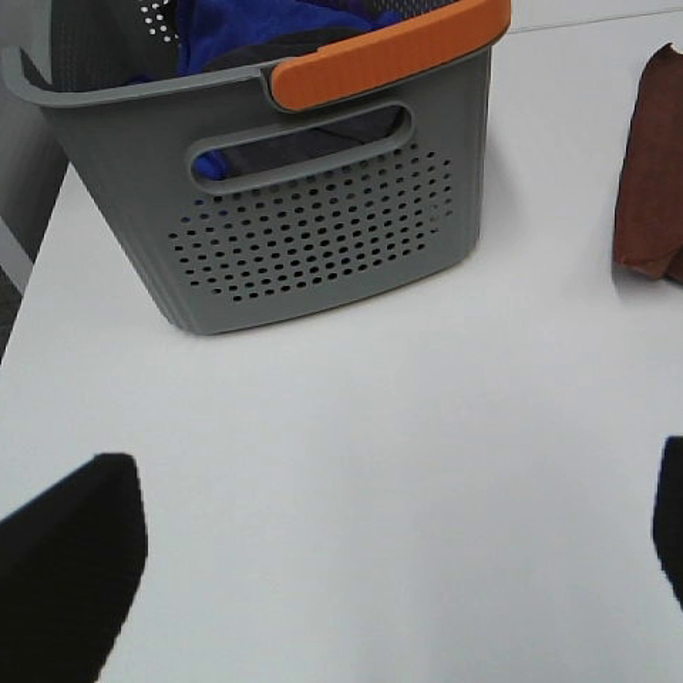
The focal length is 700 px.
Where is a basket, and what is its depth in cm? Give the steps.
Position in the image: (271, 245)
Edge pixels: (76, 167), (481, 167)
Size in pixels = 481 − 76 = 405 px
Real size ≈ 23.0 cm
Distance from the camera = focal length × real size / size in pixels = 700 × 23.0 / 405 = 39.8 cm
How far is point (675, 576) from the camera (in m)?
0.115
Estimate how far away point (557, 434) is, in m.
0.405
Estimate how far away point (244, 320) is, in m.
0.465
